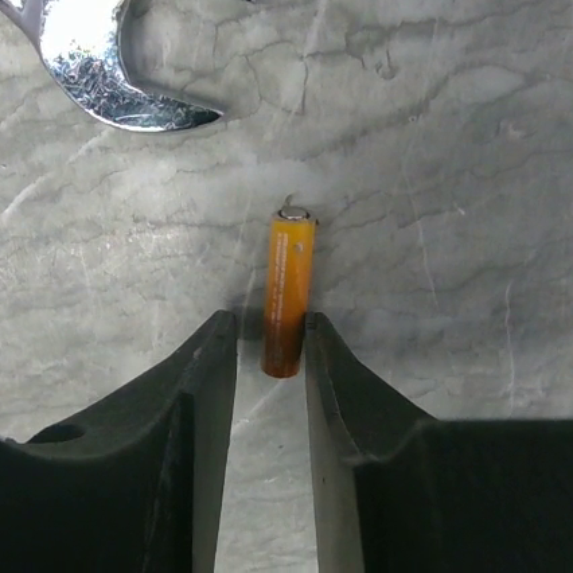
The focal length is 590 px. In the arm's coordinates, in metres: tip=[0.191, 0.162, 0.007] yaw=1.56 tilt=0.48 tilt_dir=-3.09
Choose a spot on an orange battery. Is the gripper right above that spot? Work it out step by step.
Orange battery: pixel (293, 223)
Spot straight below the gripper: (267, 320)
Gap right in the image ≈ 0.007 m
Gap up in the image ≈ 0.027 m
Image right, in the arm's axes = (cos(yaw), sin(yaw)) = (cos(1.56), sin(1.56)) = (0.011, 1.000)
Image up, in the arm's axes = (-sin(yaw), cos(yaw)) = (-1.000, 0.011)
Move = gap right × image right + gap up × image up = 0.007 × (0.011, 1.000) + 0.027 × (-1.000, 0.011) = (-0.027, 0.007) m
New position = tip + move = (0.191, 0.162) + (-0.027, 0.007) = (0.164, 0.169) m
Distance to move = √((-0.027)² + 0.007²) = 0.028 m
Lined up (within 0.02 m)? 0.028 ≥ 0.02, so no
